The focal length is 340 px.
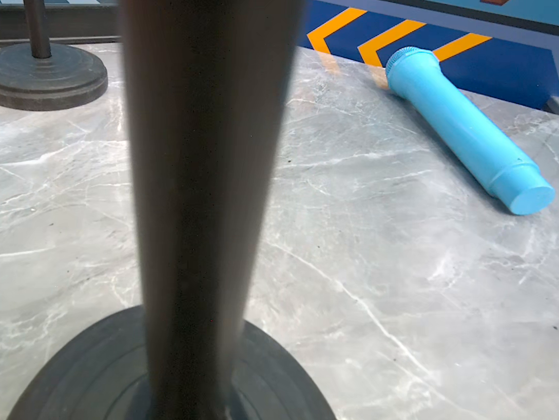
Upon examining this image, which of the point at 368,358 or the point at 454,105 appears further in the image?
the point at 454,105

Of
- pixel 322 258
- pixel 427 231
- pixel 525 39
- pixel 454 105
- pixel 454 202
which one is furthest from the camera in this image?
pixel 525 39

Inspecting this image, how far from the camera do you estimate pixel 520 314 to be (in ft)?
0.724

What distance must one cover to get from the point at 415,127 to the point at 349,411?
0.987 feet

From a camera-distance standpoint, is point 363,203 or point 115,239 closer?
point 115,239

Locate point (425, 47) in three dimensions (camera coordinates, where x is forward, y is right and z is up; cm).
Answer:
(58.6, 20.5, 22.9)

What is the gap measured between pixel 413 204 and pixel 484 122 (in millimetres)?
112

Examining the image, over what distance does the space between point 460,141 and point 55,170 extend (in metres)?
0.323

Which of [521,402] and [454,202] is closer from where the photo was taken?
[521,402]

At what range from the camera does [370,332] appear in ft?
0.590

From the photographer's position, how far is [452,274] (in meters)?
0.230

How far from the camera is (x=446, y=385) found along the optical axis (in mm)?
172

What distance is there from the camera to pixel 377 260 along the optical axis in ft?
0.723

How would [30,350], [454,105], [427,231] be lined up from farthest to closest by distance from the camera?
[454,105]
[427,231]
[30,350]

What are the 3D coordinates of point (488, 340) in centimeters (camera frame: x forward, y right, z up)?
(20.0, 9.5, -5.8)

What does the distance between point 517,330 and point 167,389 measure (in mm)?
202

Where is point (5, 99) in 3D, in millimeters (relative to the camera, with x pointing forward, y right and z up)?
(225, -215, 82)

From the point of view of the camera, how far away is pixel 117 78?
0.314 m

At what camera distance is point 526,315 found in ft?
0.726

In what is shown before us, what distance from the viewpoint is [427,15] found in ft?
1.854

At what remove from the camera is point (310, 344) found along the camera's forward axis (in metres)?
0.163

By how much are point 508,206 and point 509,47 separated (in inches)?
14.55

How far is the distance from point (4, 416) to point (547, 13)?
680 mm
